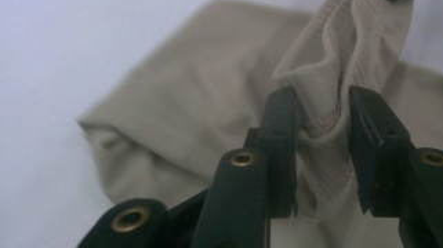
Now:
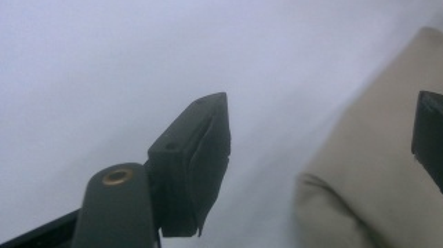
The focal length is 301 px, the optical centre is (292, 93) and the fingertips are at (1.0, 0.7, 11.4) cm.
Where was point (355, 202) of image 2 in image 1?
[155, 147]
